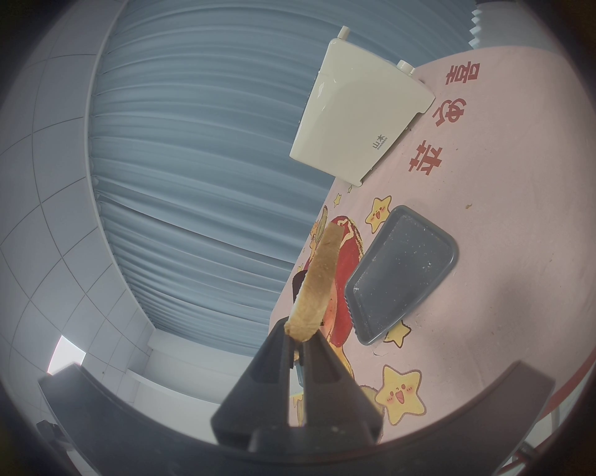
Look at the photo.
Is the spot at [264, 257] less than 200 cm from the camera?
Yes.
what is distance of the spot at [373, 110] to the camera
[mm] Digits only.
175
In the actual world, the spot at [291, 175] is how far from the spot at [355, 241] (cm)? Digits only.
75.1
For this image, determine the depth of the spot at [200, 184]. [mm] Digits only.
919
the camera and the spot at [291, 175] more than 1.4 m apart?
No.
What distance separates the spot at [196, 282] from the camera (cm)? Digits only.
148.8
